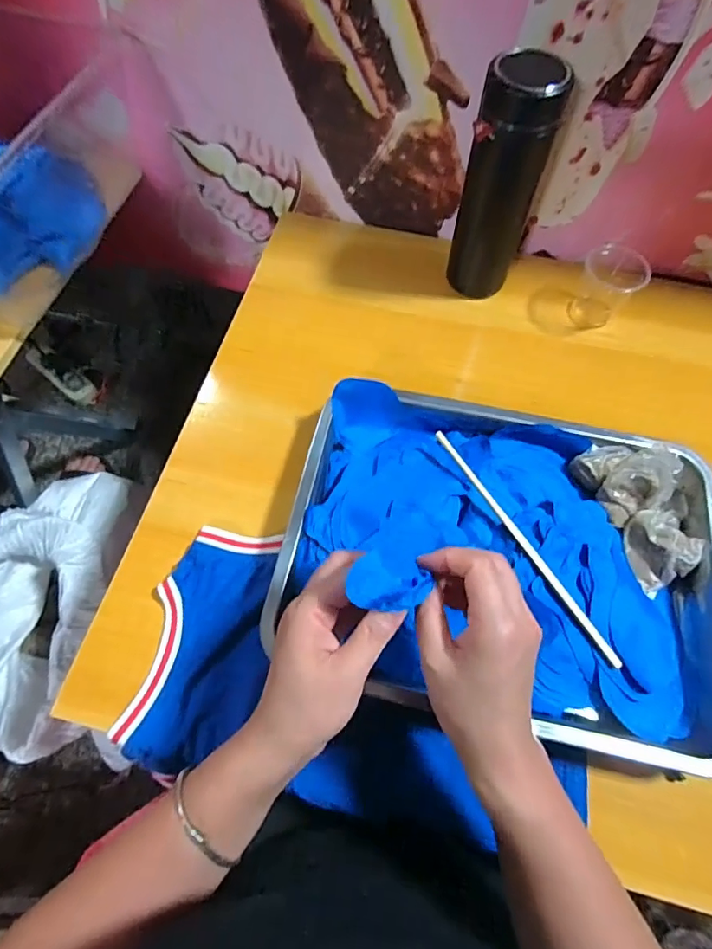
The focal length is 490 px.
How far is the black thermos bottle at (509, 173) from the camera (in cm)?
49.6
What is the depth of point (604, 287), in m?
0.513
